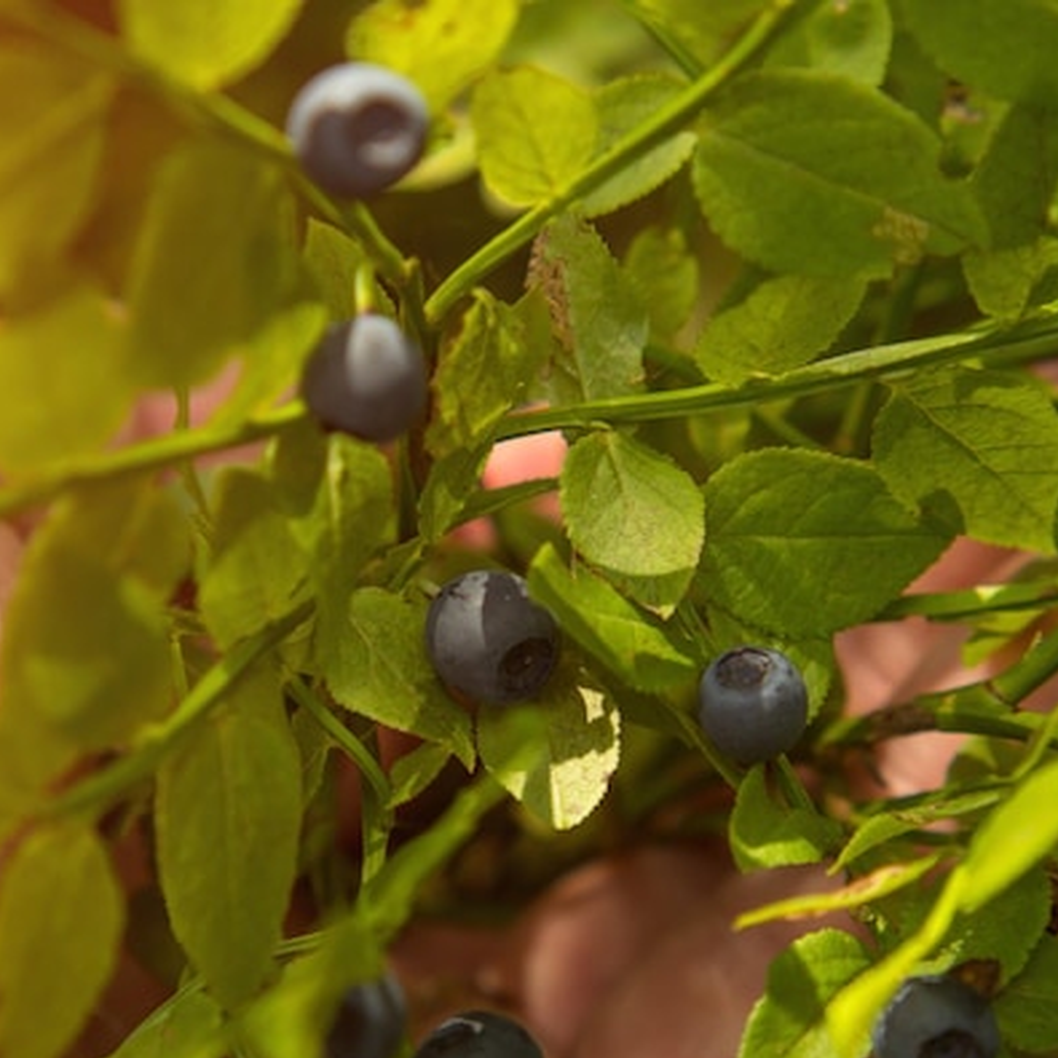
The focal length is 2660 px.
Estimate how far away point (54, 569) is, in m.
0.13
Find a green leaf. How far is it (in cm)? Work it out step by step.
Pixel: (231, 837)
Opposite edges: (220, 1003), (247, 678)
Size in the image = √((247 − 220)² + (1003 − 678)²) = 326 px
Real size ≈ 1.7 cm
Distance = focal length × real size / size in the image = 2660 × 1.7 / 326 = 13.9 cm
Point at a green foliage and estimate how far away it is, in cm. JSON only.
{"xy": [41, 968], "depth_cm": 13.3}
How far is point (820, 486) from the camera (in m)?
0.17
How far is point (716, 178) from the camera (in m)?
0.15
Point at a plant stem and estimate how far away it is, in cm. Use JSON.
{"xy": [887, 357], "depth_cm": 16.7}
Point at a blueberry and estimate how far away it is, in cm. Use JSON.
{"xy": [357, 129], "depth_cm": 13.8}
